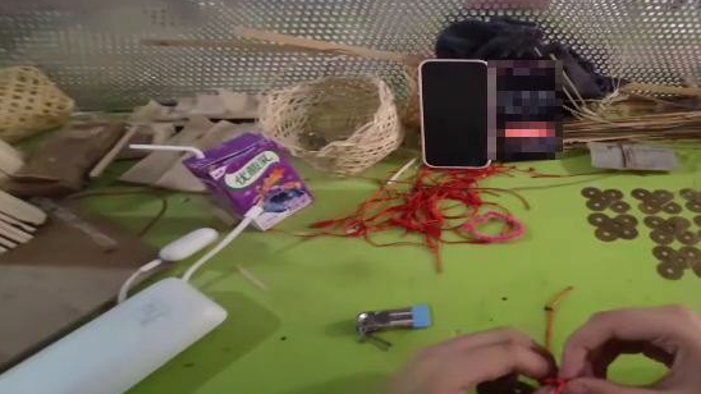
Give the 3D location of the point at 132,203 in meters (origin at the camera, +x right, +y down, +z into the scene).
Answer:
(-0.219, 0.004, 0.570)

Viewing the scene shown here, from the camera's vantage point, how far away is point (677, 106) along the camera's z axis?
43.1cm

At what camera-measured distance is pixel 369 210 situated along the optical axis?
0.455 m

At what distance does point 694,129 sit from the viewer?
39.0 cm

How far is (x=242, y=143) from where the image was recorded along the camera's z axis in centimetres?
42.2

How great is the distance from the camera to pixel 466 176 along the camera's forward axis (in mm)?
455

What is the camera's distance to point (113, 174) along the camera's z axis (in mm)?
620

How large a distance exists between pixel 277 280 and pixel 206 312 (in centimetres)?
5.6

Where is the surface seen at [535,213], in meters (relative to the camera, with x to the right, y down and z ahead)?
(0.181, 0.026, 0.385)

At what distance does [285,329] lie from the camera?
0.374m

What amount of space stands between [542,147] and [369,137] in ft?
0.640

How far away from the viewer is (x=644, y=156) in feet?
1.244

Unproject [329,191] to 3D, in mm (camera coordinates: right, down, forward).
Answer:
(-20, -9, 496)

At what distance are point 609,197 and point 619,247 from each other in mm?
86

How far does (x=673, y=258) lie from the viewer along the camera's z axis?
0.978ft

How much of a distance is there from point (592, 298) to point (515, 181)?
0.616ft
